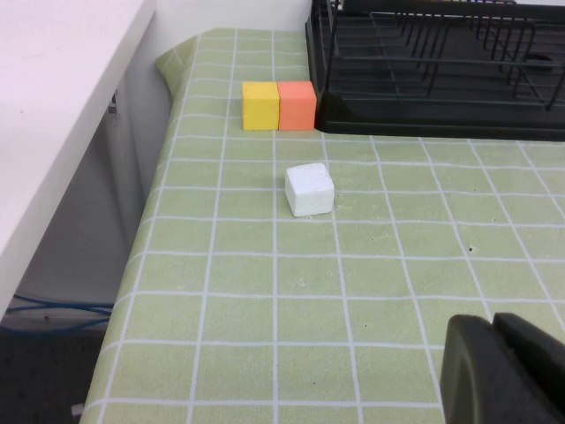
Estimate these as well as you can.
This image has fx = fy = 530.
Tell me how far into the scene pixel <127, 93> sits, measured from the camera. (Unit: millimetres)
Depth: 775 mm.
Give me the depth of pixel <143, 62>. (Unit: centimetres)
Roughly 75.6 cm from the viewpoint.
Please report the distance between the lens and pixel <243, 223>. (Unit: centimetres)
It's 41.9 cm away.
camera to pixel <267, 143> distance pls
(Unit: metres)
Around 0.509 m.
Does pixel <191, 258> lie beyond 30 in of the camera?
no
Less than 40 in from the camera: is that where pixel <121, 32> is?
yes
